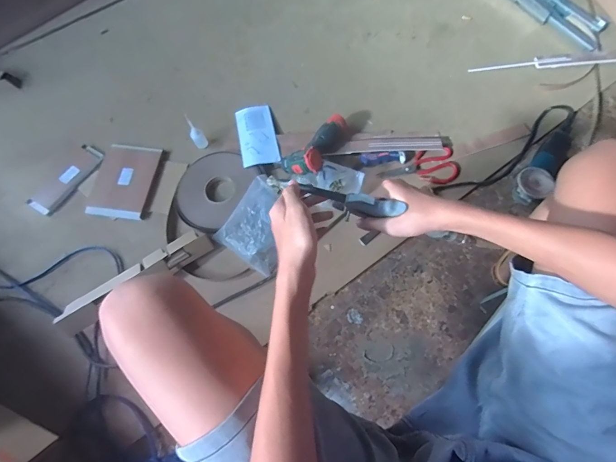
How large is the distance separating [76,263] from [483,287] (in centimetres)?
101.2

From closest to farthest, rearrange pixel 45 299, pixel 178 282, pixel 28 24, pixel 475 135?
pixel 178 282 → pixel 45 299 → pixel 475 135 → pixel 28 24

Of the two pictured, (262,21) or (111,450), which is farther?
(262,21)

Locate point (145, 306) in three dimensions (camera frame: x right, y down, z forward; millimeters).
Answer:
(-154, 72, 351)

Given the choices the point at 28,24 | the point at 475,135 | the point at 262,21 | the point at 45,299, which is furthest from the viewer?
the point at 28,24

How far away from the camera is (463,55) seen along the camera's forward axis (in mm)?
1044

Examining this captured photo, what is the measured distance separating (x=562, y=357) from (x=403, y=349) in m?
0.469

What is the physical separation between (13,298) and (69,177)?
1.077ft

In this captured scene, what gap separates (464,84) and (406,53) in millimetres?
231

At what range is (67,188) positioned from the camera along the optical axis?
1.002 metres

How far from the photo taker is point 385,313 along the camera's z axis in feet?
2.762

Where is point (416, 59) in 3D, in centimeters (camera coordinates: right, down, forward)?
(33.5, -52.8, 108.0)

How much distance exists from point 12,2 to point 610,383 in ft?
6.335

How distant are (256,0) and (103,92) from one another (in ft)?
1.894

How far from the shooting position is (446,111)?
0.991m

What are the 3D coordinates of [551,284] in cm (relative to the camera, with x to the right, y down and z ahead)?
(27.7, 6.1, 38.7)

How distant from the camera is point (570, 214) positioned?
404 mm

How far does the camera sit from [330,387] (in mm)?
787

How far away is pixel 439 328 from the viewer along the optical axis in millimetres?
822

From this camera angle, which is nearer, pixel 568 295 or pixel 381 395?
pixel 568 295

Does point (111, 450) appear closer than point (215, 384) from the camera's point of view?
No

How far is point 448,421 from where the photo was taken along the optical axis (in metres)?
0.467

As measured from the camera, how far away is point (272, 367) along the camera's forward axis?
1.081ft
